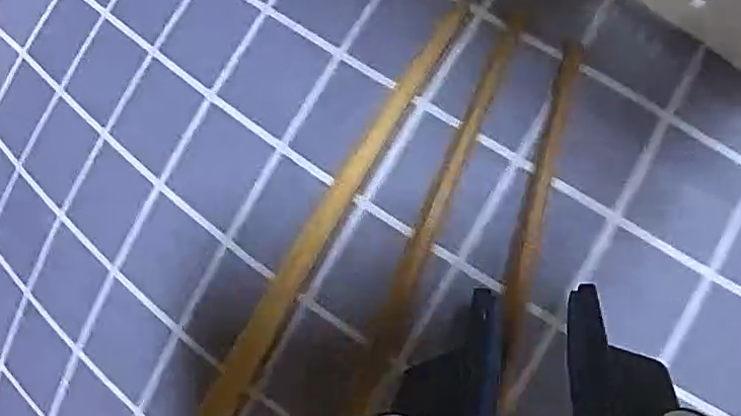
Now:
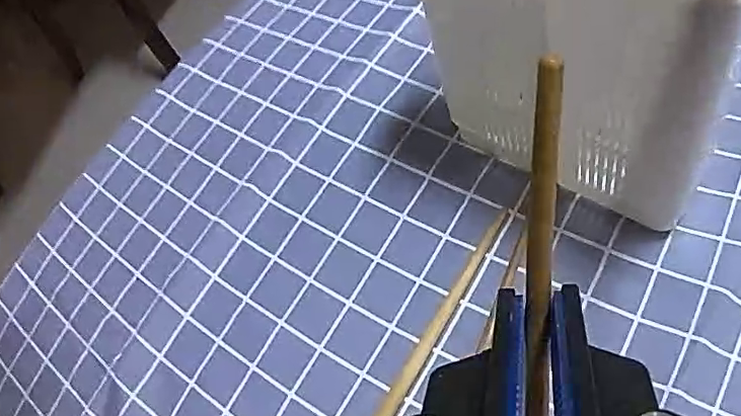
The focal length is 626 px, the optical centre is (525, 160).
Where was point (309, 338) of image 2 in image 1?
[99, 249]
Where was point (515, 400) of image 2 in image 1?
on the gripper
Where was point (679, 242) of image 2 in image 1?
out of view
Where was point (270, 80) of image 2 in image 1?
out of view
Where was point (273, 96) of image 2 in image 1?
out of view
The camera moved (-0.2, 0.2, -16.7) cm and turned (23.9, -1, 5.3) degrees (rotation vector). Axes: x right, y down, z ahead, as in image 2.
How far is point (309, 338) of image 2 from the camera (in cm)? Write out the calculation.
Match in image 1: (99, 249)
Lens distortion: too large to triangulate
Depth ≈ 28.6 cm
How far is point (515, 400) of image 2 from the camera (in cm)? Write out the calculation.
Match in image 1: it moves with the camera, so can't triangulate
Depth ≈ 9.0 cm
